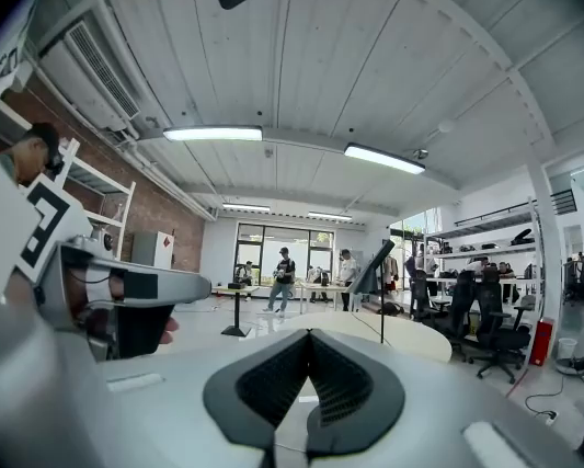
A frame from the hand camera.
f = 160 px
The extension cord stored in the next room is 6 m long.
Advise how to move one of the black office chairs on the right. Hold it by the backrest and roll it slowly, keeping its wheels clear of the cable on the floor.
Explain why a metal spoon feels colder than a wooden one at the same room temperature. Metal conducts heat away from your hand faster than wood does.
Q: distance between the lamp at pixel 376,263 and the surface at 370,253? 13.4 ft
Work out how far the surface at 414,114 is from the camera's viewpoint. 3.8 ft
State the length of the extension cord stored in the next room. 6 m
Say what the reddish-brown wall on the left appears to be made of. It appears to be made of brick.
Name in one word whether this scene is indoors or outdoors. Indoors
